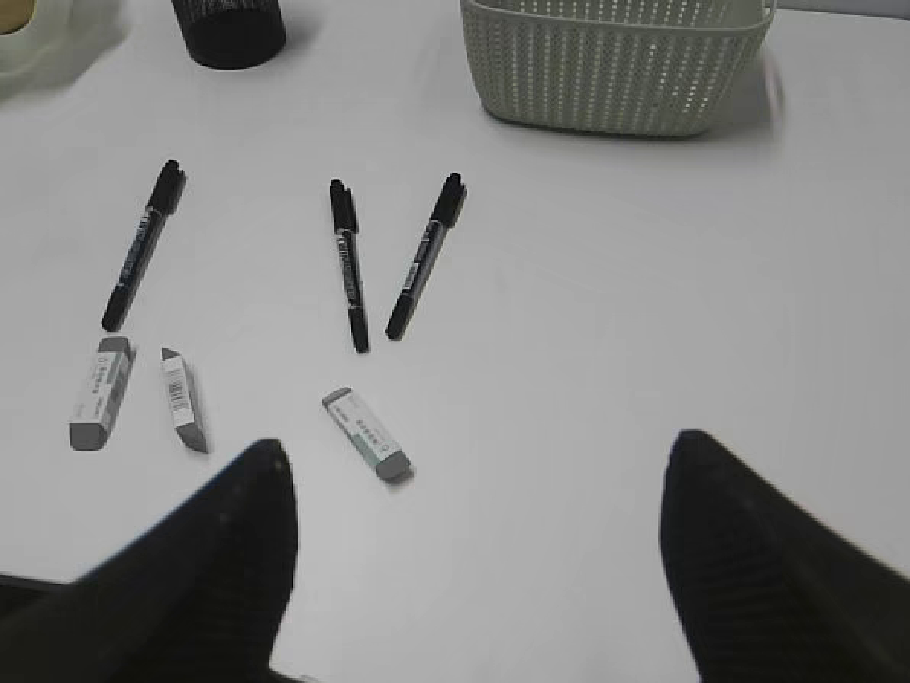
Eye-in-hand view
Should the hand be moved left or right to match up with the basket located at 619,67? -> I'd say right.
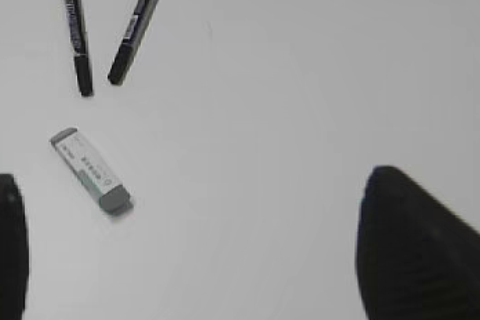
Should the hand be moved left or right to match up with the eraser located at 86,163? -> I'd say left.
